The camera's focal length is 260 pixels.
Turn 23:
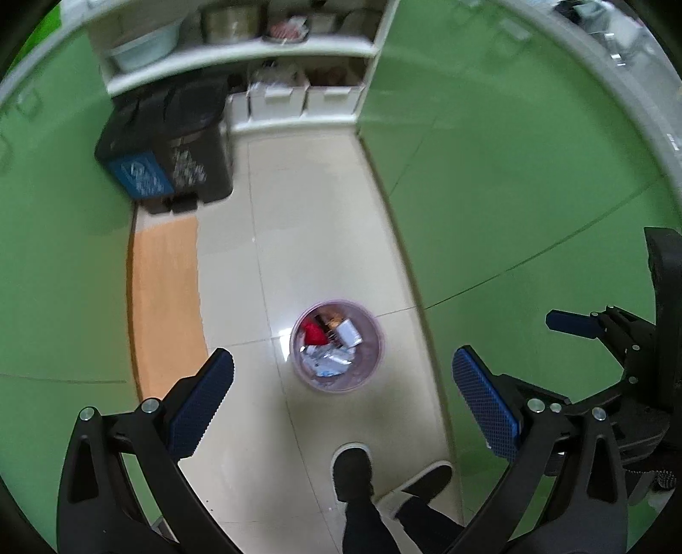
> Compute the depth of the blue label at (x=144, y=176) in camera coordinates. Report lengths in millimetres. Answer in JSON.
{"value_mm": 574}
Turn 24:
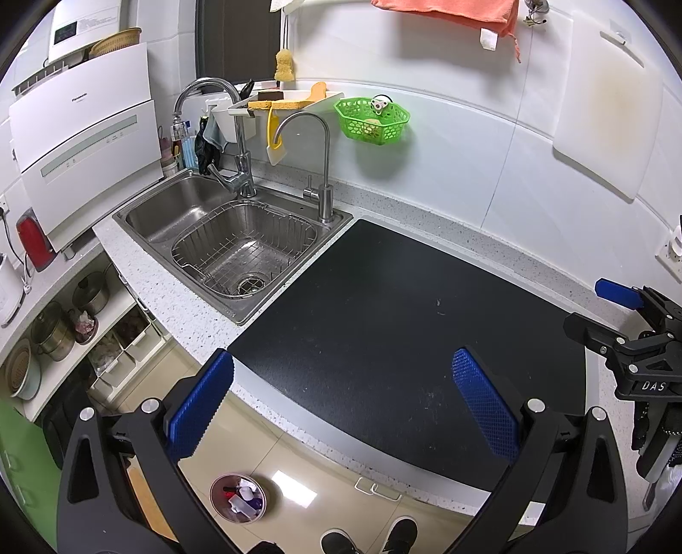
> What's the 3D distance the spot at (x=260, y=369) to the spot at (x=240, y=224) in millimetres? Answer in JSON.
{"value_mm": 501}
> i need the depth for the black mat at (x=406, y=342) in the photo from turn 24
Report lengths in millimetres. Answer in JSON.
{"value_mm": 413}
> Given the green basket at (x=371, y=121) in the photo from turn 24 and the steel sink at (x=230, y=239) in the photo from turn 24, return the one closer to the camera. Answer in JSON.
{"value": "green basket"}
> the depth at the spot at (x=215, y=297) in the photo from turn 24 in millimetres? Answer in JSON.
{"value_mm": 460}
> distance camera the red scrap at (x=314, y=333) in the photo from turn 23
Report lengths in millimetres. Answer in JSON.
{"value_mm": 674}
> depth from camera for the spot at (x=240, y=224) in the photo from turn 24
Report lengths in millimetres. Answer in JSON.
{"value_mm": 729}
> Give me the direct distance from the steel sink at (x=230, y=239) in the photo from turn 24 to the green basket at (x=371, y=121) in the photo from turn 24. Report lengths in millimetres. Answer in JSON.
{"value_mm": 520}
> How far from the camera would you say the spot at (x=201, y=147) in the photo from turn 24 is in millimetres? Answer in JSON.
{"value_mm": 762}
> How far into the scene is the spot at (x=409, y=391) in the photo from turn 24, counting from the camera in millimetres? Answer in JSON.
{"value_mm": 351}
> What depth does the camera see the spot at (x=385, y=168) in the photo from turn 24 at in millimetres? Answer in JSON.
{"value_mm": 597}
